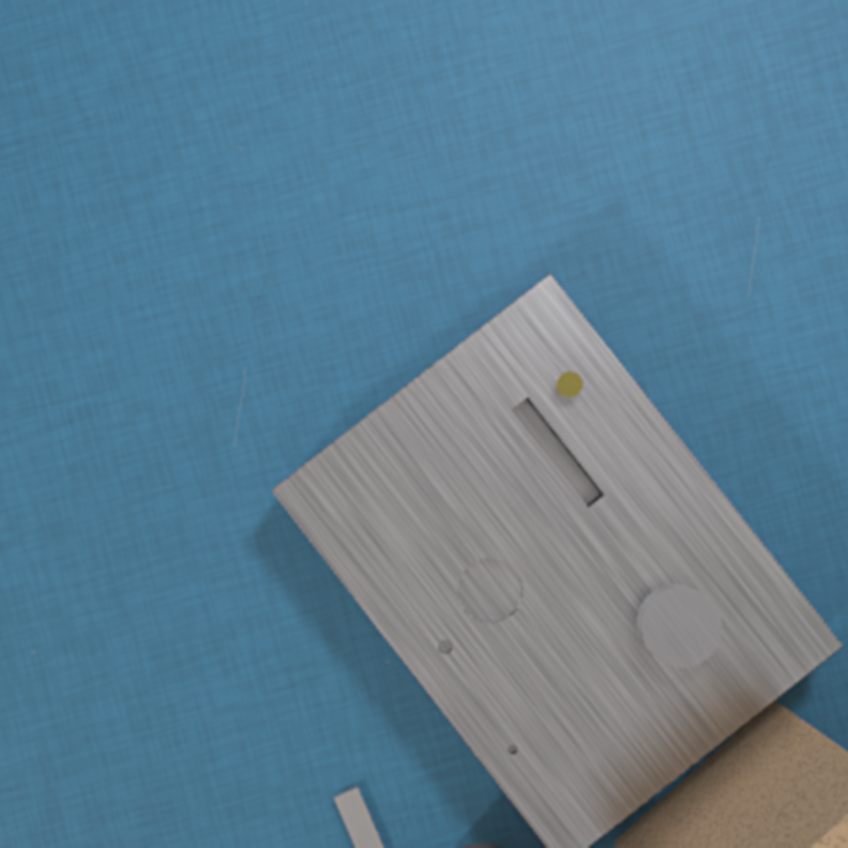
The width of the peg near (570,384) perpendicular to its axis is 1.1 cm.
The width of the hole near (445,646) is 0.6 cm.
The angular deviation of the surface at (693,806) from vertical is 0°.
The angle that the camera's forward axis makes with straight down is 2°.
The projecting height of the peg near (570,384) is 0.6 cm.
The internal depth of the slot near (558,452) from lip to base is 1.6 cm.
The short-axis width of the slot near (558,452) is 0.9 cm.
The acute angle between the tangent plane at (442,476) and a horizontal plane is 0°.
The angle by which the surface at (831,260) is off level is 0°.
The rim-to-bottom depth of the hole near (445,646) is 0.5 cm.
